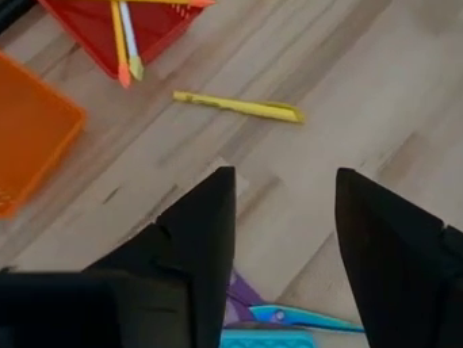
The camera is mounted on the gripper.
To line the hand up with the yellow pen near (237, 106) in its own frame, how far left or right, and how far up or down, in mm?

25 left, 89 down

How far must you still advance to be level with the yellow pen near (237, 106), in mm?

330

